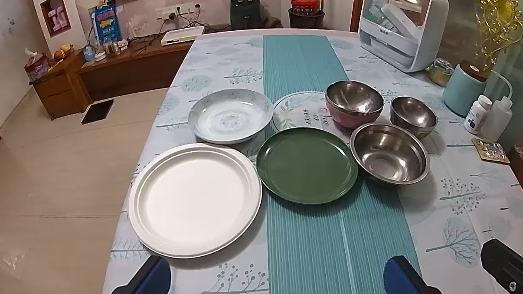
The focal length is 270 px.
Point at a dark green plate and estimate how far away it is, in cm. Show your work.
Position in the image: (304, 165)
Opposite edges: (256, 157), (356, 174)
Span in pixels = √((356 − 256)² + (174 − 157)²) = 101 px
Physical span ≈ 17.6 cm
Distance from the camera = focal length × physical span / span in pixels = 270 × 17.6 / 101 = 47.0 cm
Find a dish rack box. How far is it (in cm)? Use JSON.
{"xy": [403, 14], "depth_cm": 61.0}
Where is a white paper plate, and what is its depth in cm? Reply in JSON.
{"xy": [195, 198], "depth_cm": 43.1}
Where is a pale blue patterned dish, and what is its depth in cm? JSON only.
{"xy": [229, 116], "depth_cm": 55.7}
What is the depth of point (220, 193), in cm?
43.8
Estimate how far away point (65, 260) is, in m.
1.07
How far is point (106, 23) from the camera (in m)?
1.65
